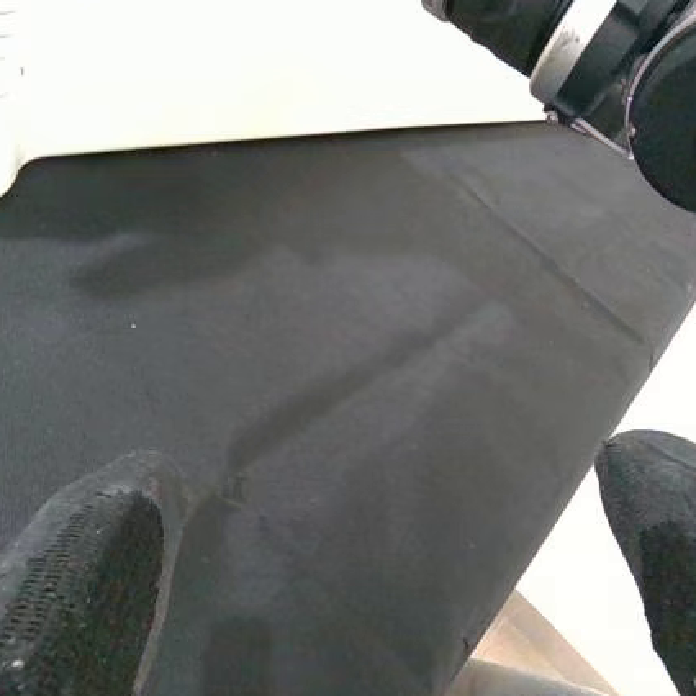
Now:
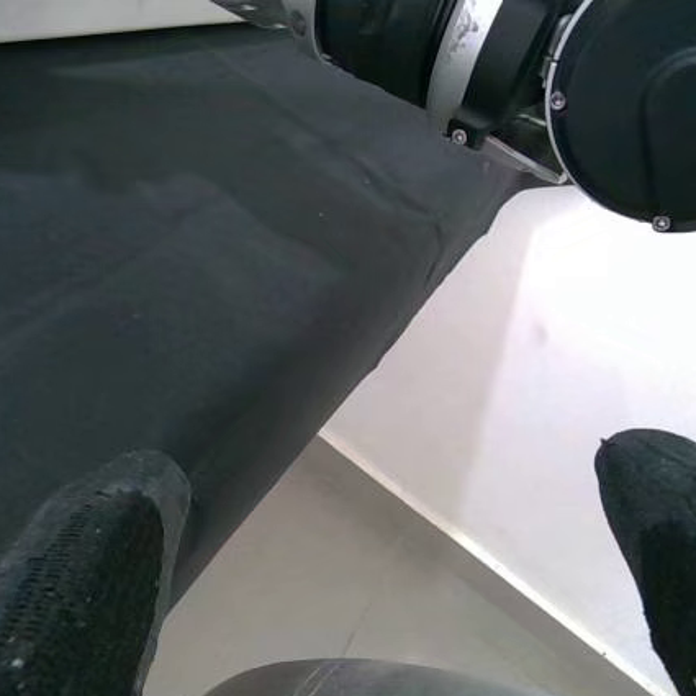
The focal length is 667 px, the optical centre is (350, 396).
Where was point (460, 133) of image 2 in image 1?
moved
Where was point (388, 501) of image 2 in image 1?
hidden
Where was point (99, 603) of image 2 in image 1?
on the gripper
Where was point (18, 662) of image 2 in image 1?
on the gripper
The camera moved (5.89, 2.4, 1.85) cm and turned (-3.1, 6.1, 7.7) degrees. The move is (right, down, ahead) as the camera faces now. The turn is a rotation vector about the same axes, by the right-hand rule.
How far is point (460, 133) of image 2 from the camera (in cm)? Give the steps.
Same point in image 1: it moved, so can't triangulate
Estimated depth ~ 20.9 cm
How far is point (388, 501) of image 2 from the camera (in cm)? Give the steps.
Same point in image 1: hidden, so can't triangulate
Estimated depth ~ 113.9 cm
